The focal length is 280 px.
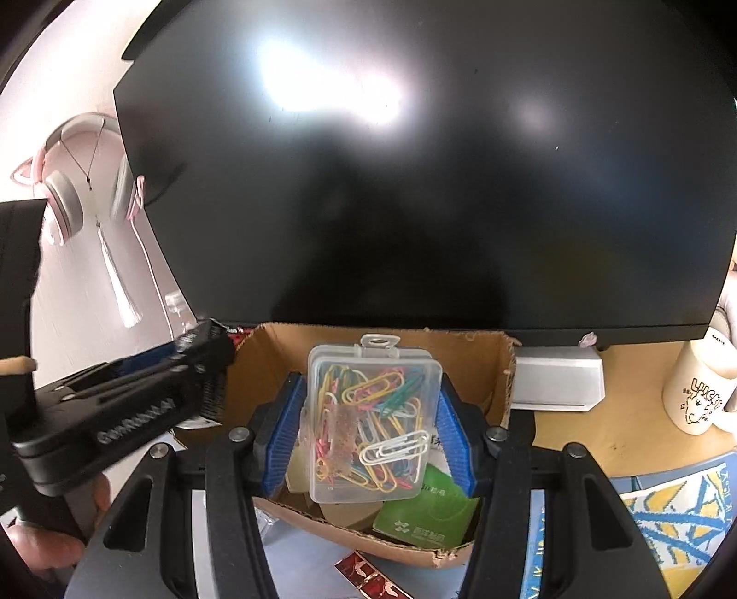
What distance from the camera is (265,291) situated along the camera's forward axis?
0.860ft

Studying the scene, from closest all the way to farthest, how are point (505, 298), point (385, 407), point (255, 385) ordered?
point (385, 407) < point (505, 298) < point (255, 385)

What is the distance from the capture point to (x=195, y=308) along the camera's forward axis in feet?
1.06

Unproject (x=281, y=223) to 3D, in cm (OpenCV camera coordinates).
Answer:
(-6.8, -6.6, 21.0)

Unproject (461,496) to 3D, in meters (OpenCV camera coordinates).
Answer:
(0.050, 0.101, 0.120)

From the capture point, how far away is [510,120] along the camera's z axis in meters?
0.12

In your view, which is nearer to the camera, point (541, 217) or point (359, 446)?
point (359, 446)

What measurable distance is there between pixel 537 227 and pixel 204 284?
327 mm

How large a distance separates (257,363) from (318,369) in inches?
7.49

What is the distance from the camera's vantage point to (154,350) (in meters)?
0.15

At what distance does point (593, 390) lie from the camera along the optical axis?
7.89 inches

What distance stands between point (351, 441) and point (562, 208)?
17.6 centimetres

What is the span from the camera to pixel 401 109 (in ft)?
0.45

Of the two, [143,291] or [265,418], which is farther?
[143,291]

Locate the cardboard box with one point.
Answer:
[501,368]

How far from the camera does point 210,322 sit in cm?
16.2

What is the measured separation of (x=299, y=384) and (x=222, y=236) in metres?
0.19

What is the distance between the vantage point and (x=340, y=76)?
132 mm
